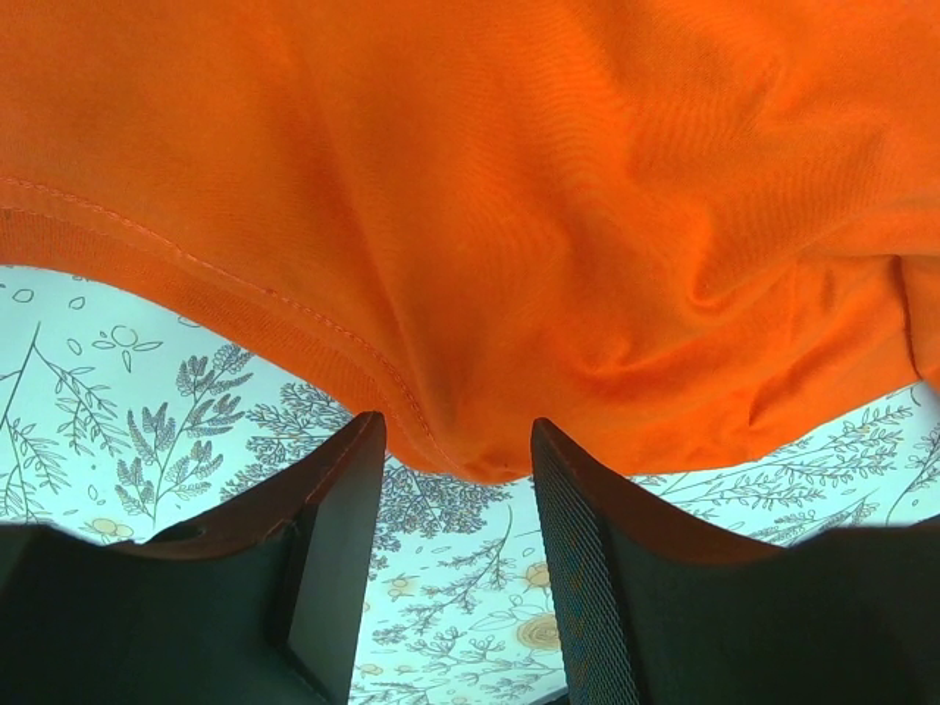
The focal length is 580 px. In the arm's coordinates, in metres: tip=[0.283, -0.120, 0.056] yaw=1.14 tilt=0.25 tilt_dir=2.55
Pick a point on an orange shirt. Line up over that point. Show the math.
Orange shirt: at (638, 223)
Spot straight below the gripper: (450, 355)
Gap right in the picture: about 0.048 m
Gap up in the picture: about 0.044 m
Picture right, in the arm's axes = (cos(yaw), sin(yaw)) = (cos(1.14), sin(1.14)) = (0.418, 0.909)
Picture up, in the arm's axes = (-sin(yaw), cos(yaw)) = (-0.909, 0.418)
Move = gap right * picture right + gap up * picture up = 0.048 * (0.418, 0.909) + 0.044 * (-0.909, 0.418) = (-0.020, 0.062) m
Target = tip + move = (0.283, -0.120) + (-0.020, 0.062) = (0.263, -0.058) m
Distance to move = sqrt((-0.020)^2 + 0.062^2) = 0.065 m
Lined up to begin with (within 0.02 m)? 0.065 >= 0.02, so no
